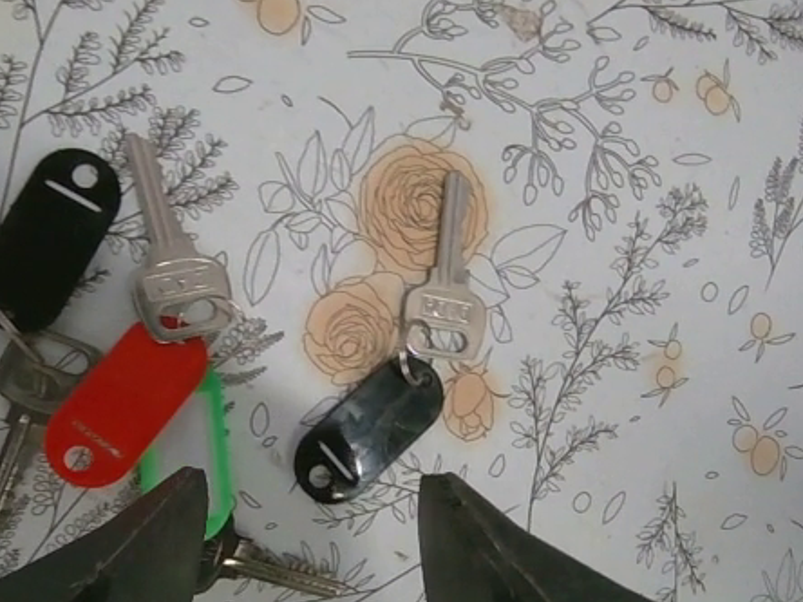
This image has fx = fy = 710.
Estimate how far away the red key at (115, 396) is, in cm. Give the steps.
Physical size ≈ 2.2 cm
Edges: (87, 374), (160, 431)
Size in the image = √((160 − 87)² + (431 − 374)²) = 93 px
Depth = focal length × physical size / size in the image = 710 × 2.2 / 93 = 16.8 cm
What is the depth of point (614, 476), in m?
0.214
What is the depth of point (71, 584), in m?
0.085
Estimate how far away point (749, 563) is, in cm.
22.7
